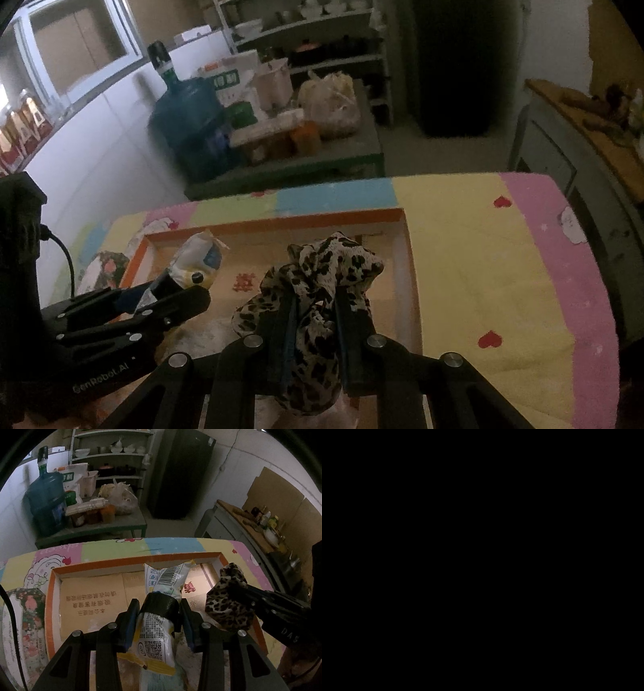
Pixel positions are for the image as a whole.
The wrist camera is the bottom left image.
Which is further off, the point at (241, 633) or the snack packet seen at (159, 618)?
the snack packet seen at (159, 618)

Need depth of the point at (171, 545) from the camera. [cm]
approximately 25.3 cm

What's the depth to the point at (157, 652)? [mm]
approximately 74 mm

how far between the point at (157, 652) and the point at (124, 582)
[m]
approximately 0.118 m

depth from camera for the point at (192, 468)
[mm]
approximately 1168 mm

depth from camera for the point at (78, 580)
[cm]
approximately 15.3 cm

